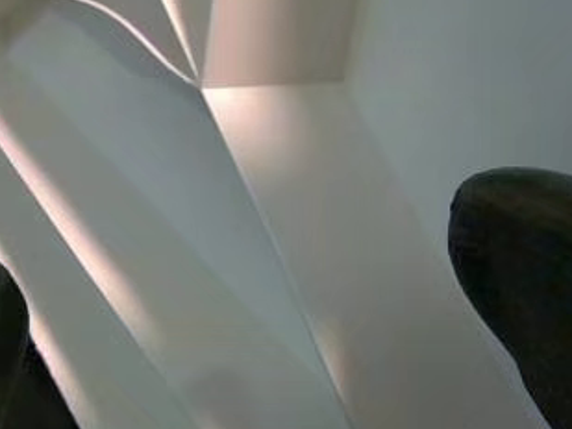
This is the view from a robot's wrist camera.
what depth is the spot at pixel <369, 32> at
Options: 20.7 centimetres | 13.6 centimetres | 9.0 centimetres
13.6 centimetres
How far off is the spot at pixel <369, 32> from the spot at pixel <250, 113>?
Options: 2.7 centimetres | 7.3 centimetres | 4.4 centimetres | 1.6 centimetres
2.7 centimetres
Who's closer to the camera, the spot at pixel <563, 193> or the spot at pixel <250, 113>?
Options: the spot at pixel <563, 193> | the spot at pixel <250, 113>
the spot at pixel <563, 193>
